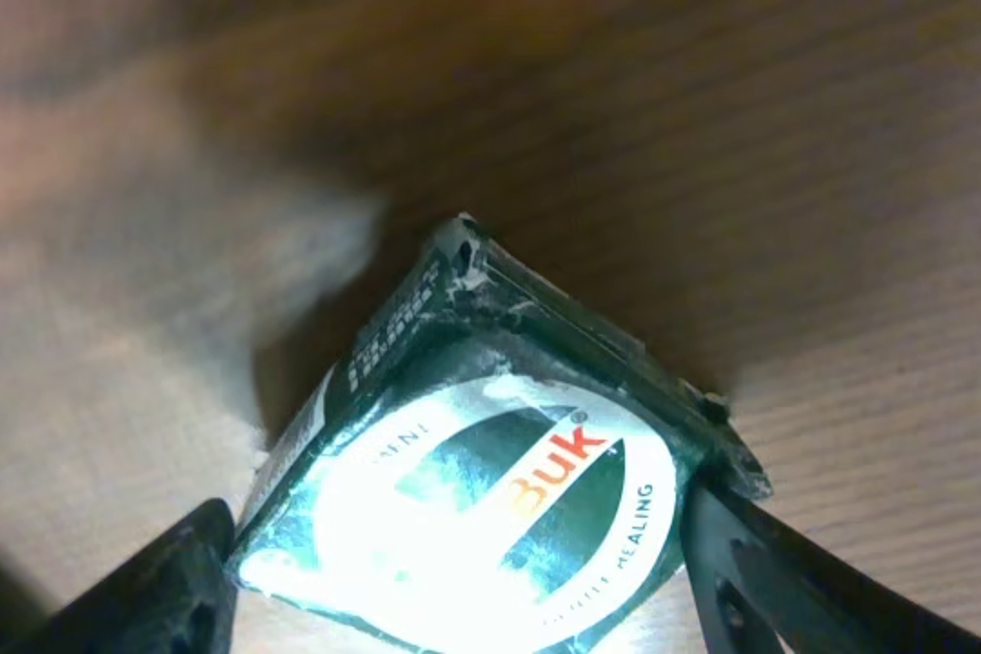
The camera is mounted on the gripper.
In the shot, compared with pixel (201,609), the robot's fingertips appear higher.
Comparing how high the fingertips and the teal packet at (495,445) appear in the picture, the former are lower.
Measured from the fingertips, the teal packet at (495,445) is 1 inch away.
